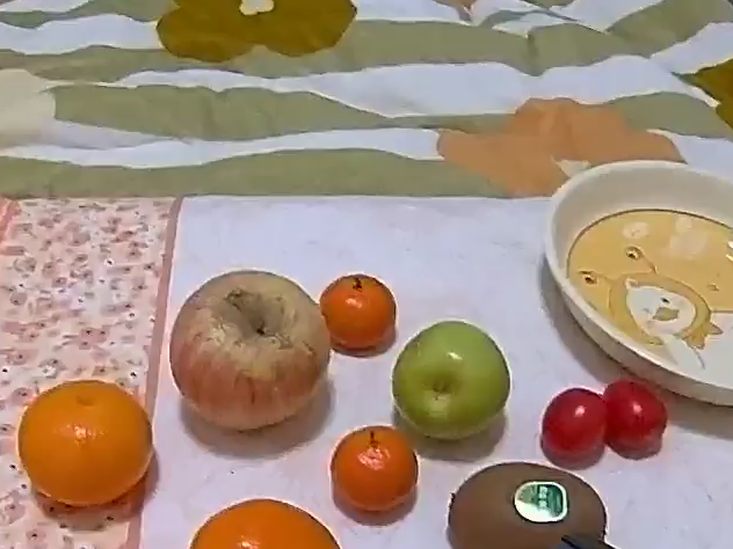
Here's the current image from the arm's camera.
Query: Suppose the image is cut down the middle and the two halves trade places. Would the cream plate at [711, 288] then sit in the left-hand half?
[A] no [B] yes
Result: B
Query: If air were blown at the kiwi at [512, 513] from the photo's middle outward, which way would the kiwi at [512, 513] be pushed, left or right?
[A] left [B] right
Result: B
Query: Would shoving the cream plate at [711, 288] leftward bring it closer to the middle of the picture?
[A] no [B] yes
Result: B
